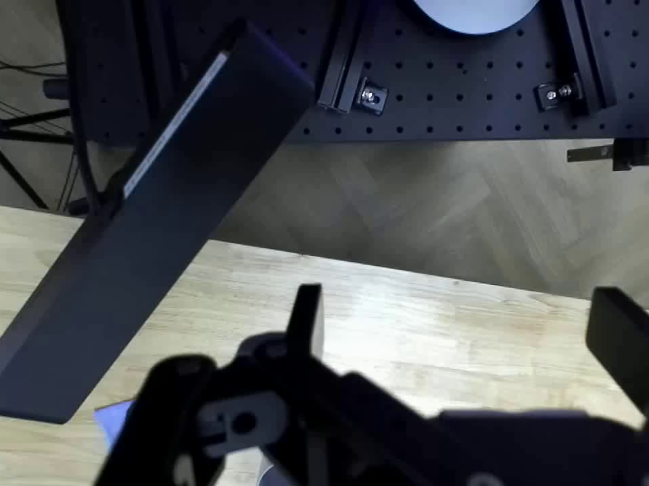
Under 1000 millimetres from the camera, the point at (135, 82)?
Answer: Yep.
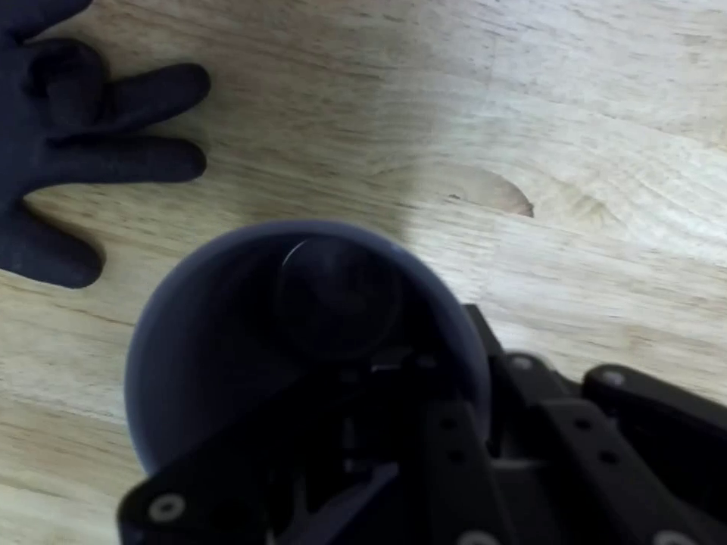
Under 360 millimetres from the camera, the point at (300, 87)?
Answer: Yep.
